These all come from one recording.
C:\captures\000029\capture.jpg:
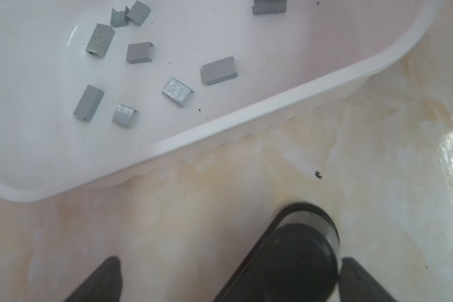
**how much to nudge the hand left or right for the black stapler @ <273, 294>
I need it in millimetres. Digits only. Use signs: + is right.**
17

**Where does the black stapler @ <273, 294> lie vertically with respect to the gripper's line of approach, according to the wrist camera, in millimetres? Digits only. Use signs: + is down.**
8

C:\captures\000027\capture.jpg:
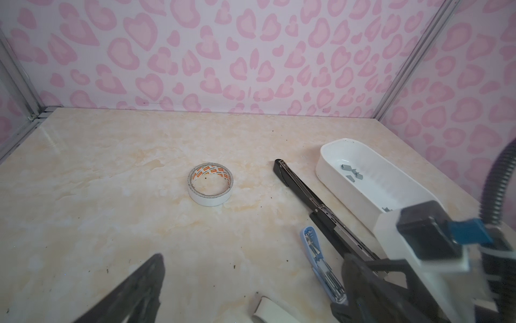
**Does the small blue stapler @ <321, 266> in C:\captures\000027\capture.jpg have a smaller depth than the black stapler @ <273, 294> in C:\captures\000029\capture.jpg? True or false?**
False.

